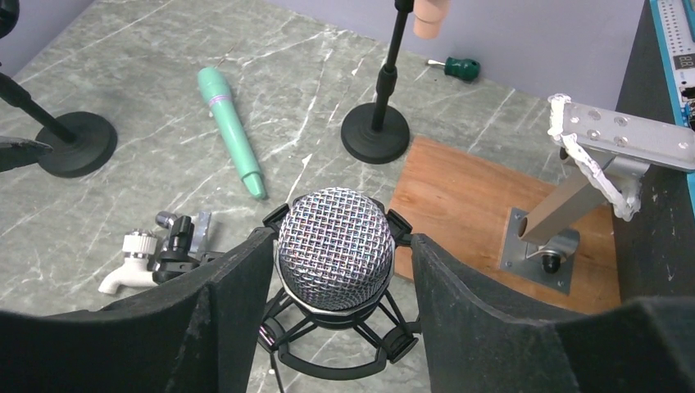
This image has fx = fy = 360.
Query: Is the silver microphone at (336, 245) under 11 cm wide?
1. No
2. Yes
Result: 2
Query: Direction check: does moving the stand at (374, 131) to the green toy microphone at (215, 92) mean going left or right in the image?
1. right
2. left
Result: 2
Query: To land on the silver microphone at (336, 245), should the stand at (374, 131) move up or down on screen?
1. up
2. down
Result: 2
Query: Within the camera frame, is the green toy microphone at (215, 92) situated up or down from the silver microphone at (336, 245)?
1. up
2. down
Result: 1
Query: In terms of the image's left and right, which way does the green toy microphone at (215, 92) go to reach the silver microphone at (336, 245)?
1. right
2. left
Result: 1
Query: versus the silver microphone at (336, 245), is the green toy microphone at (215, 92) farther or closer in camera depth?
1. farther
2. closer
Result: 1
